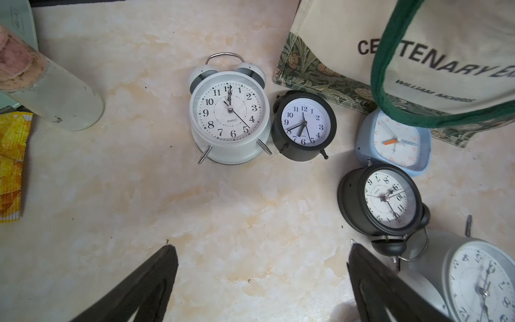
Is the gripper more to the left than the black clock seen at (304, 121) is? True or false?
true
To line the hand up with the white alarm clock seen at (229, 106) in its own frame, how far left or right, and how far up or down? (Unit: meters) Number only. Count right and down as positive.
-0.038, -0.035
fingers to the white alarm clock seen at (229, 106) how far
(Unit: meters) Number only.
0.177
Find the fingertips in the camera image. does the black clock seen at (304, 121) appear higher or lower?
higher
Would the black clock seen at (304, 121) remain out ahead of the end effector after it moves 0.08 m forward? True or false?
true
